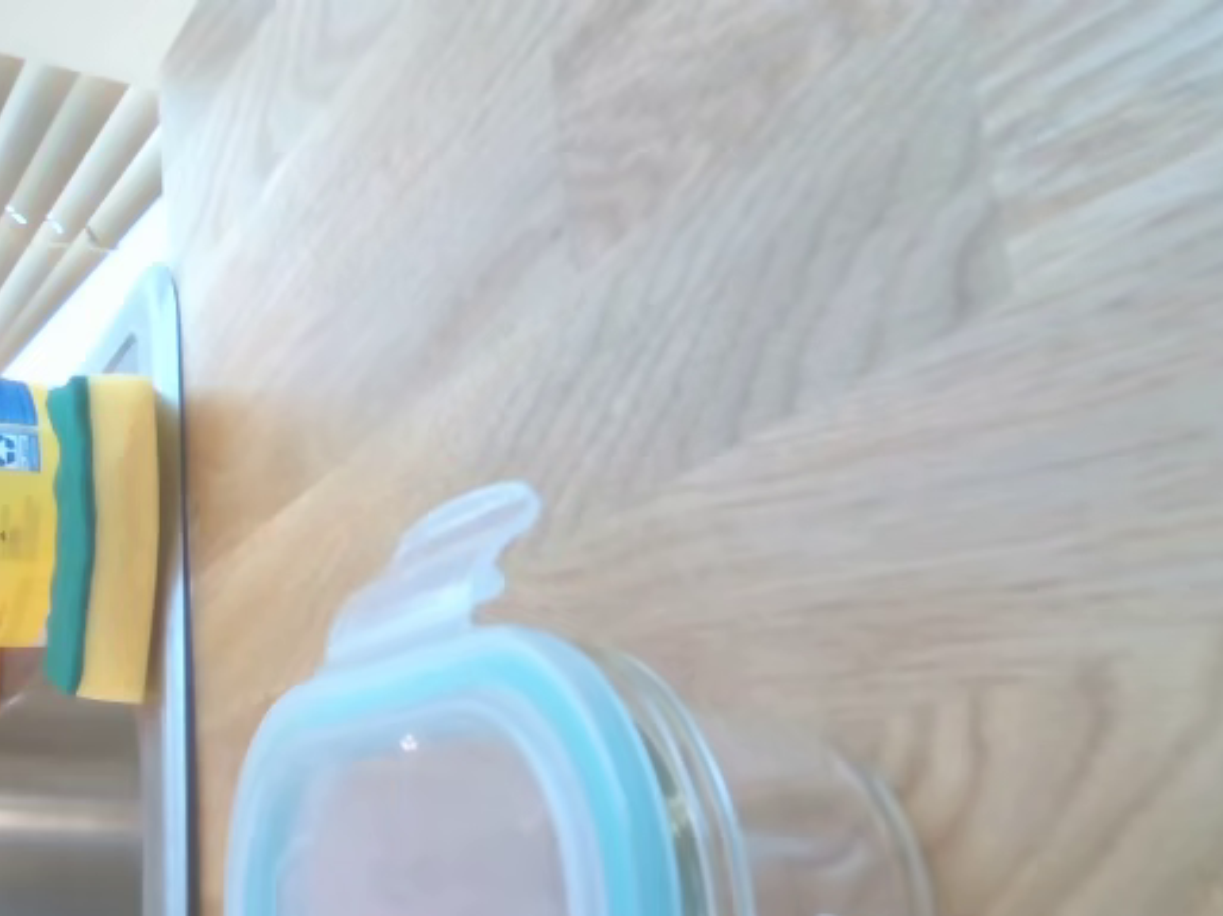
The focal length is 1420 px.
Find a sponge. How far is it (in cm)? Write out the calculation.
Pixel: (101, 417)
Edge pixels: (101, 697), (104, 376)
Size in the image = sqrt((104 - 101)^2 + (697 - 376)^2) = 321 px
True size ≈ 10.3 cm
Distance = focal length * true size / size in the image = 1420 * 10.3 / 321 = 45.6 cm
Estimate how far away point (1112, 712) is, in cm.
18.1
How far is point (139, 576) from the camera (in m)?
0.455
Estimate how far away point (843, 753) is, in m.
0.218
